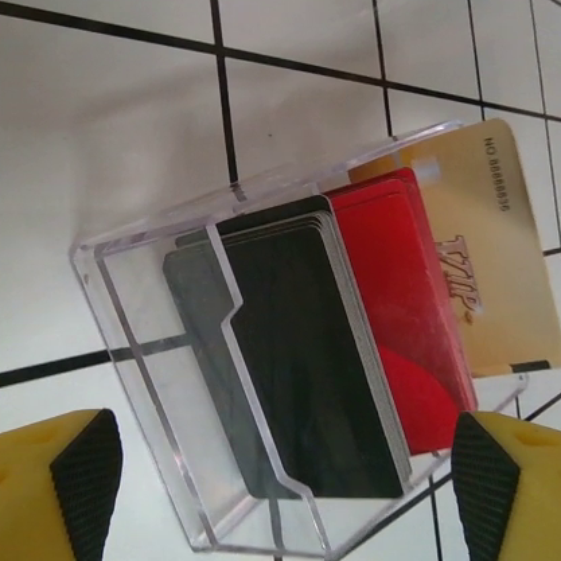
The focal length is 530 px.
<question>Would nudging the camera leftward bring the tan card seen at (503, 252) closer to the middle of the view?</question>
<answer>no</answer>
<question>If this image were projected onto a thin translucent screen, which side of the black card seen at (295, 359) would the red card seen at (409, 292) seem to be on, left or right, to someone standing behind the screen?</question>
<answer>left</answer>
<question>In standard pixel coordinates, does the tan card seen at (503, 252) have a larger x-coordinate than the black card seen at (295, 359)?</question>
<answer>yes</answer>
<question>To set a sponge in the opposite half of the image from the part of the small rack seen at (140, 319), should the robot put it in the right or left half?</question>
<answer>right</answer>
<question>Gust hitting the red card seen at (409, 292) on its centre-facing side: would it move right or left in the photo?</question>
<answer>right</answer>
